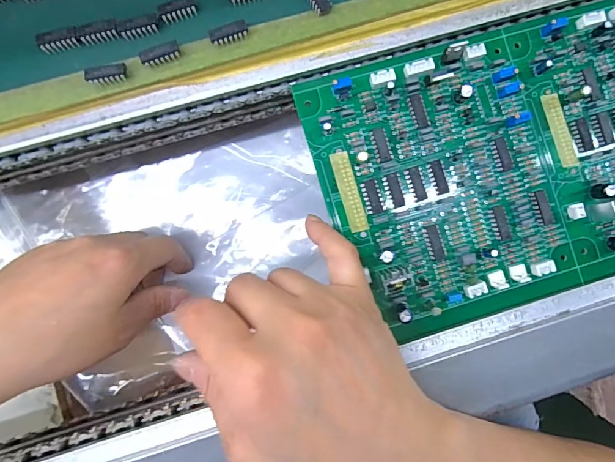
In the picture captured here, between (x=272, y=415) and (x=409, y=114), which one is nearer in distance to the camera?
(x=272, y=415)

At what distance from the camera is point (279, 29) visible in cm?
20.3

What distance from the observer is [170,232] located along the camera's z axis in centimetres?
31.5

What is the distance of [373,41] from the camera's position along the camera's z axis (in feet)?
0.683

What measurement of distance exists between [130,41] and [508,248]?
22.3cm

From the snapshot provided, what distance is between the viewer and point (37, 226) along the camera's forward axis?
29.9 cm

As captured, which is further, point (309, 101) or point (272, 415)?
point (309, 101)

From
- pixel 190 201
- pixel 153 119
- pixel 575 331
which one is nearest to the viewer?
pixel 575 331

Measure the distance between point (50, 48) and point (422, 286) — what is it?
0.222 m

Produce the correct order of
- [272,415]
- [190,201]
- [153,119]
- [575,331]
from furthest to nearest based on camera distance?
1. [190,201]
2. [153,119]
3. [575,331]
4. [272,415]

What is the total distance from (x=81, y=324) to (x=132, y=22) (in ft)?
0.487

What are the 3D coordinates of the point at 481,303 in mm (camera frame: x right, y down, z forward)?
(93, 38, 210)

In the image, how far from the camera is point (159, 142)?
25.3 centimetres

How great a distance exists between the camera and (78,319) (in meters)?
0.209

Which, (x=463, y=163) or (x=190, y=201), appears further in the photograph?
(x=190, y=201)

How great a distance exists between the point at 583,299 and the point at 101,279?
0.828 ft

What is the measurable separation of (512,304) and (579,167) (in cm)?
8.5

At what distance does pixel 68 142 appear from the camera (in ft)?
0.736

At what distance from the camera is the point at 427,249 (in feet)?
0.698

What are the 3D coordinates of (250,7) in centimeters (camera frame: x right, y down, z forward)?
(-2.9, -11.5, 20.2)

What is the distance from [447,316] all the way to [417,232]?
0.155ft

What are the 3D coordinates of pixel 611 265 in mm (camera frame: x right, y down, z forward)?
(166, 19, 208)

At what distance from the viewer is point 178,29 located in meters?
0.202
